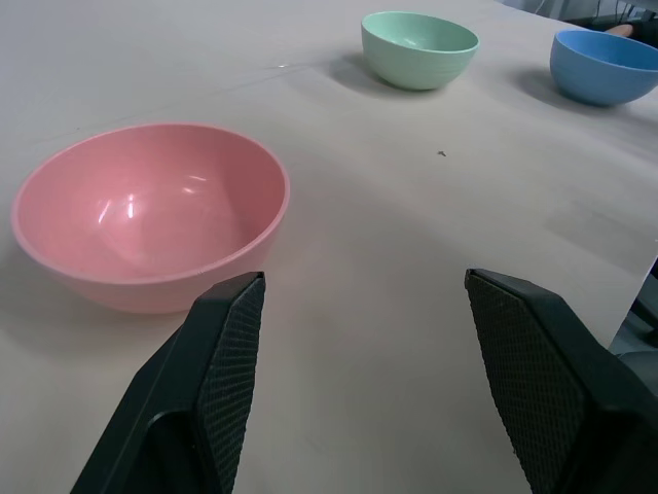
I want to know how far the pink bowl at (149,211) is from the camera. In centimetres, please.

25.3

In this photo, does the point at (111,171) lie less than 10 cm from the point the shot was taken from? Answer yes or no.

no

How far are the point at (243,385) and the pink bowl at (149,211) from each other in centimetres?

20.6

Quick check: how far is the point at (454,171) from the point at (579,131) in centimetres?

18.1

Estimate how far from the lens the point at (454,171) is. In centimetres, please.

33.7

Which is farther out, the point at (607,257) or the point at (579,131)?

point at (579,131)

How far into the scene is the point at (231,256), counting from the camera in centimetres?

17.6

